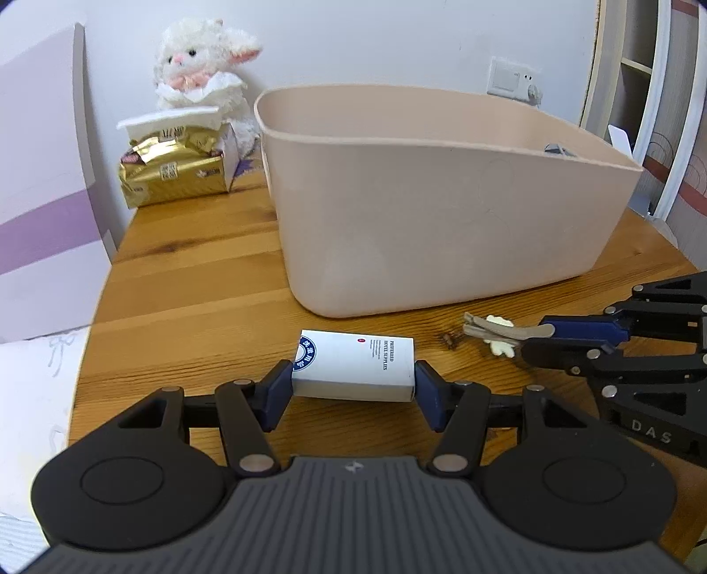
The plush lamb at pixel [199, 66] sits 32.2 cm from the camera.
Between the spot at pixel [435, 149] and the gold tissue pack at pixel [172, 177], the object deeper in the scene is the gold tissue pack at pixel [172, 177].
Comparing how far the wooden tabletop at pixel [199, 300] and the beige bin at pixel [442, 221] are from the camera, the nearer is the beige bin.
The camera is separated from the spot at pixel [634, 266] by 27.2 cm.
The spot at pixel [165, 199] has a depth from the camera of 31.9 cm.
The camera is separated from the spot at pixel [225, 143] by 32.5 cm.
